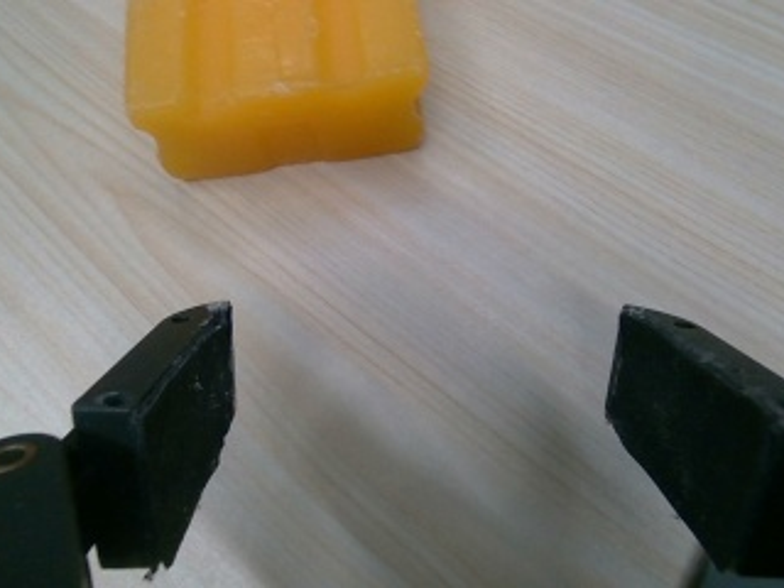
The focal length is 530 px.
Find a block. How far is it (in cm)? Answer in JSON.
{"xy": [280, 74], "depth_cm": 11.9}
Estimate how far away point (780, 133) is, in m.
0.140
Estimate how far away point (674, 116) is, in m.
0.144
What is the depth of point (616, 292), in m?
0.127
